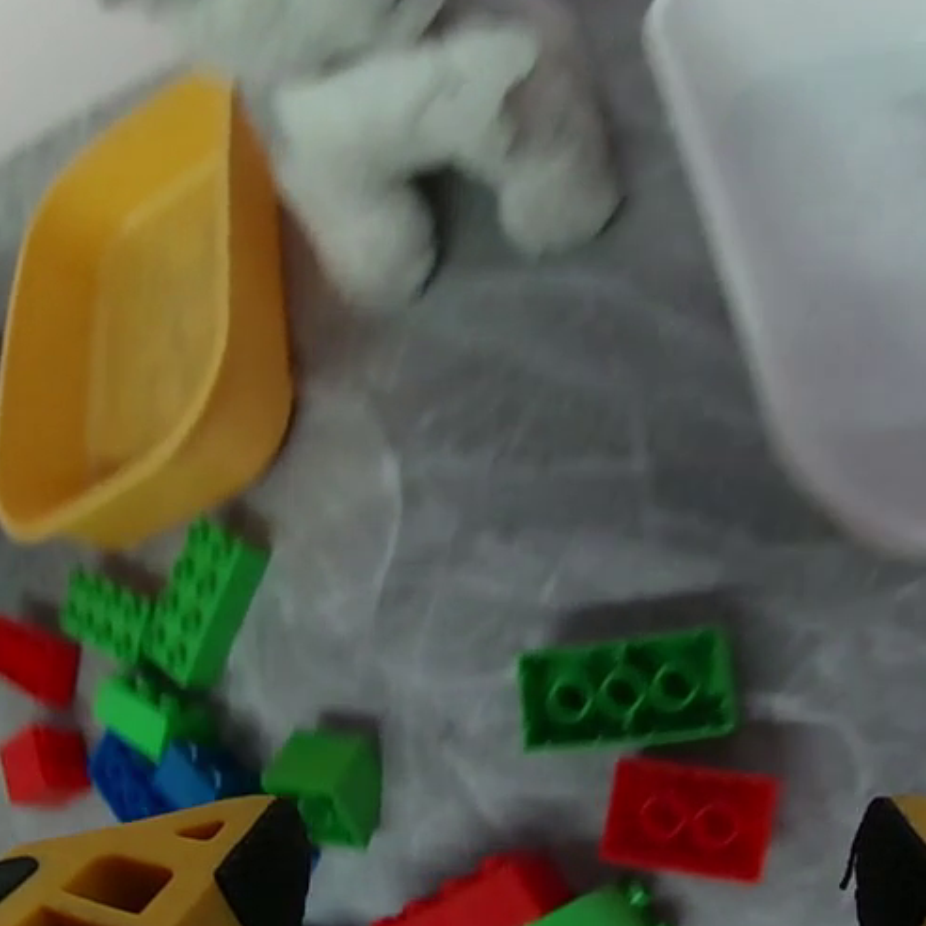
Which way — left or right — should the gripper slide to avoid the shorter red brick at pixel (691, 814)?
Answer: left
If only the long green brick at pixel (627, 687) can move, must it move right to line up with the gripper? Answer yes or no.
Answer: no
